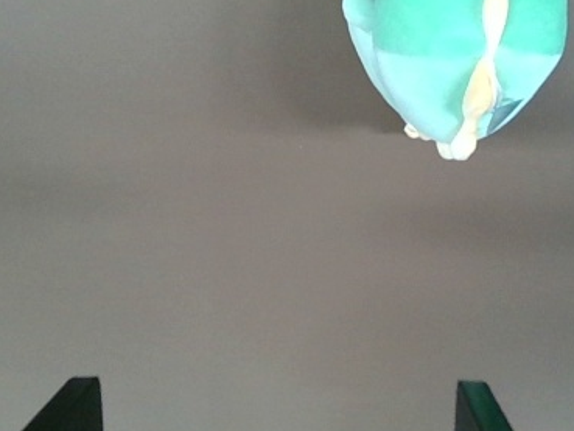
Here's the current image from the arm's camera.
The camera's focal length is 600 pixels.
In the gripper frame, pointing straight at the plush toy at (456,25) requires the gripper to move up.
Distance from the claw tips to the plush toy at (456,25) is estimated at 20 cm.
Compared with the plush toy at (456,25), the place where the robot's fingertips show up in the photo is lower.
